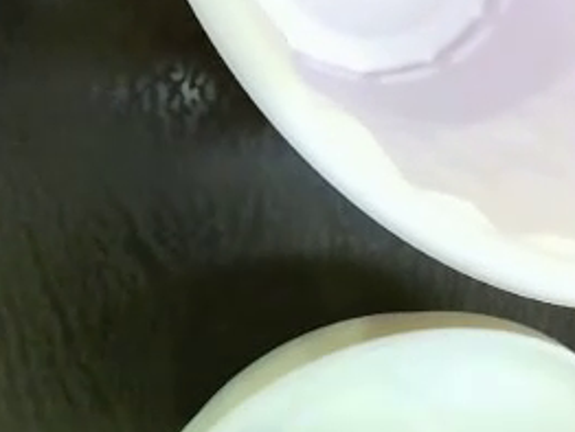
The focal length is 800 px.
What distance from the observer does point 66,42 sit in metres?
0.156

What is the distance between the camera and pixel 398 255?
0.179 meters

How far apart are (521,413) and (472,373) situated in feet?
0.050

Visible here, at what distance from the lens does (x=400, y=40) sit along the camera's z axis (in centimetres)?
16.5

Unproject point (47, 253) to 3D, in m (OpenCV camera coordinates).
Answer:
(-0.051, 0.008, 0.165)

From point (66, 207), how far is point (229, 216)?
35 mm

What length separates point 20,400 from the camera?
0.170 metres

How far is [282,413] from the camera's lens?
0.461 ft

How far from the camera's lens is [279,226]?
0.172 meters

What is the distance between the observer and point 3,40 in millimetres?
153

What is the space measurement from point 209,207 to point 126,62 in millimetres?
35

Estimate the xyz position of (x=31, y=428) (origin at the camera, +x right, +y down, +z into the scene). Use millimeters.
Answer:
(-58, 49, 172)

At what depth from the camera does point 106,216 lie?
0.165 metres

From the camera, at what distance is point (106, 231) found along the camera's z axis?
0.166m

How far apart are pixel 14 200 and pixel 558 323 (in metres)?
0.130

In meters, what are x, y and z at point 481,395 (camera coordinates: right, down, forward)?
(0.038, 0.034, 0.148)
